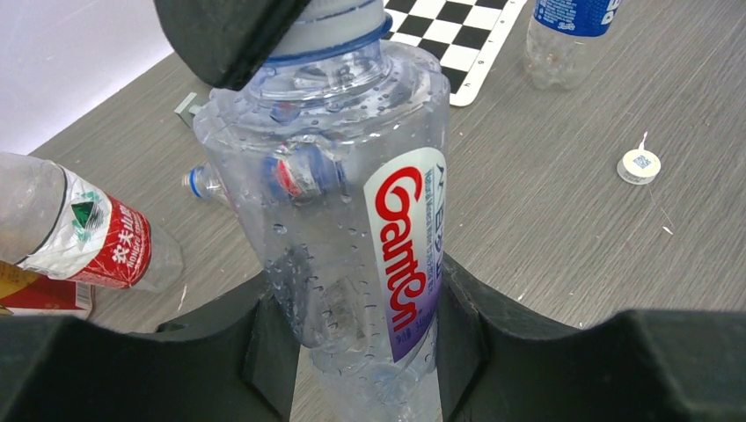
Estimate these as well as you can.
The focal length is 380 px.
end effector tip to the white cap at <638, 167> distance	0.295 meters.
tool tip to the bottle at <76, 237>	0.231 meters.
